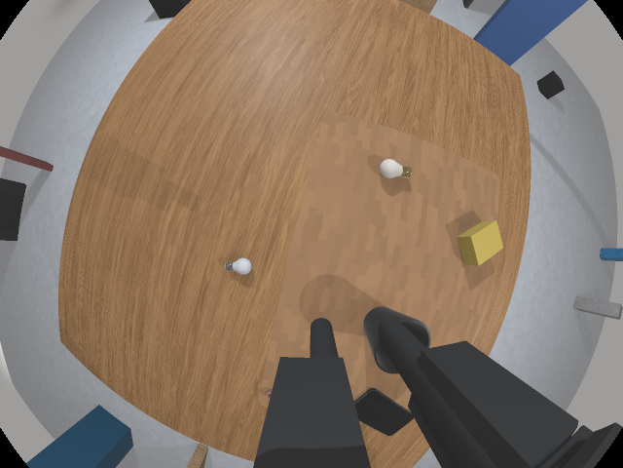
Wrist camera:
Work out how far the phone at pixel x=382, y=412 is from the block at pixel x=480, y=243.
[A] 173 millimetres
[B] 357 millimetres
-> B
I need to know which is nearer the camera, the cup at pixel x=373, y=331 or point x=206, y=264.
[A] the cup at pixel x=373, y=331
[B] point x=206, y=264
-> A
How far would I have to move to get from the cup at pixel x=373, y=331 to the bulb at pixel x=239, y=266 in a straight line?
[A] 203 millimetres
[B] 43 millimetres
[C] 93 millimetres
-> A
What's the z-distance of point x=198, y=178 from the camera?
[A] 336 millimetres
[B] 211 millimetres
-> A
distance from camera to the block at pixel x=480, y=243?
[A] 202 millimetres
[B] 309 millimetres
[C] 471 millimetres
-> B
How far is the phone at pixel x=382, y=412 from where the picture was taken?
[A] 326 millimetres
[B] 162 millimetres
-> A
For the log: distance between point x=198, y=178 and point x=409, y=263?
[A] 372 millimetres
[B] 176 millimetres
[C] 1652 millimetres
[D] 784 millimetres
-> A
How far is point x=284, y=124 from where the picture was taken?
[A] 677 millimetres
[B] 344 millimetres
[C] 1331 millimetres
-> B
